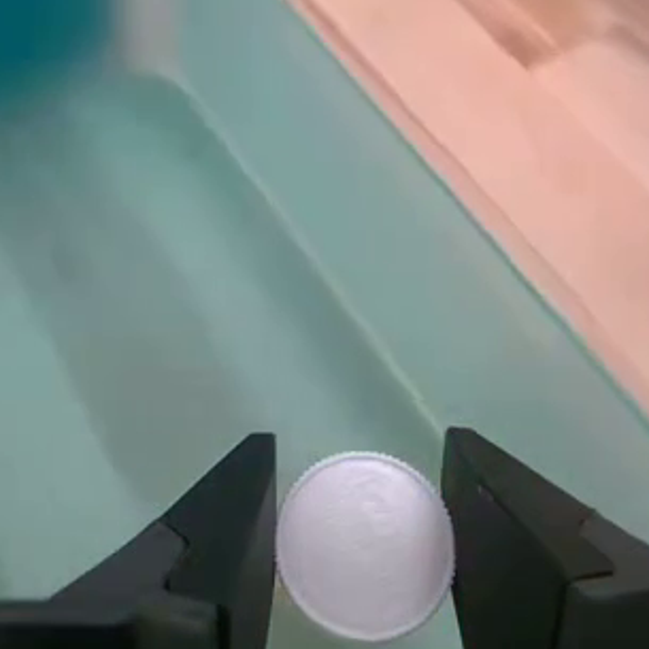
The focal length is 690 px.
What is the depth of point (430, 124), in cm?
21.6
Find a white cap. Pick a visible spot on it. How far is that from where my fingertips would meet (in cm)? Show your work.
Where the fingertips would meet: pixel (343, 460), depth ≈ 10.9 cm
White cap: pixel (364, 528), depth ≈ 9.1 cm
Ahead = object depth - fingertip depth = 9.1 - 10.9 = -1.8 cm
Right of the fingertips ≈ 0.1 cm
Down from the fingertips ≈ 0.6 cm
Straight-line distance = √(ahead² + right² + down²) = √((-1.8)² + 0.1² + 0.6²) = 1.9 cm
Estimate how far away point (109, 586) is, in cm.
6.0
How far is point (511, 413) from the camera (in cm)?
17.8
